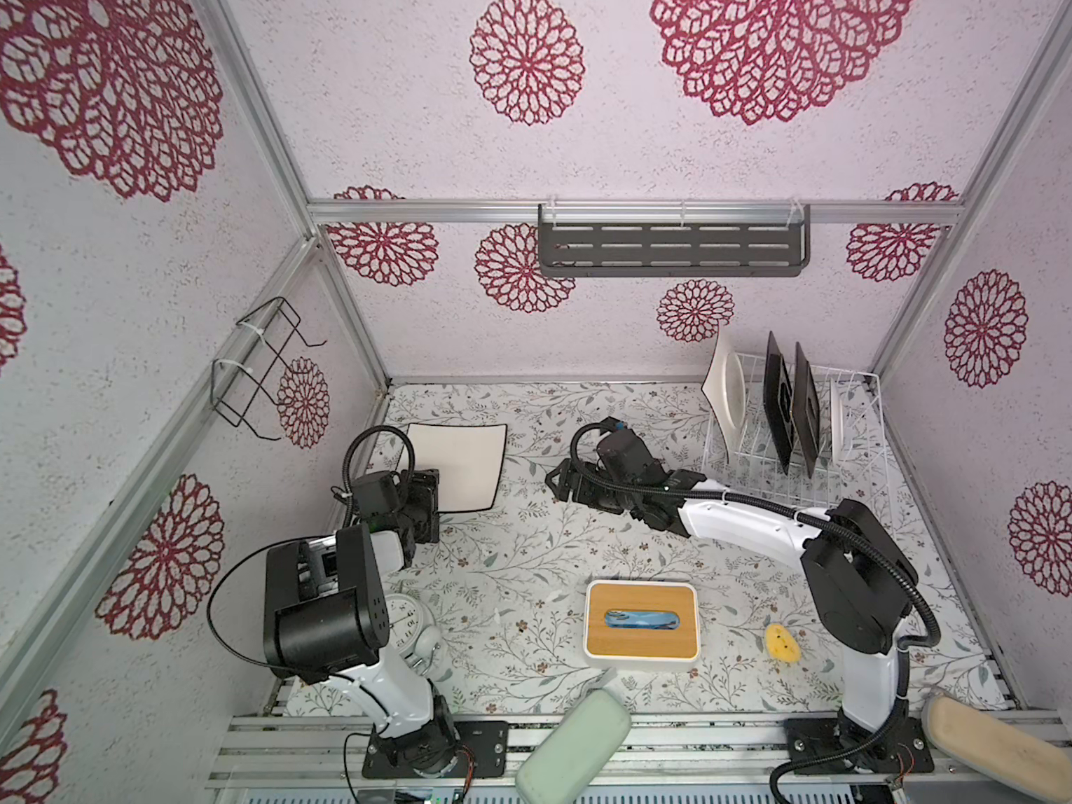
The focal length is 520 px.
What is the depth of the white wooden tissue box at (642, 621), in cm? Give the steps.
Edges: (583, 621), (701, 621)
Real span ~ 18.6 cm
Span in pixels = 701 - 583 = 118 px
Depth = focal length * real span / span in pixels = 520 * 18.6 / 118 = 82.0 cm
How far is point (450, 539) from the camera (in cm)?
97.5
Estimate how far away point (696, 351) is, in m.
1.234
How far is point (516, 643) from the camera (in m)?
0.858
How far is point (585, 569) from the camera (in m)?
0.937
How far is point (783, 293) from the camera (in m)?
1.112
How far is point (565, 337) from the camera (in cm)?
119.6
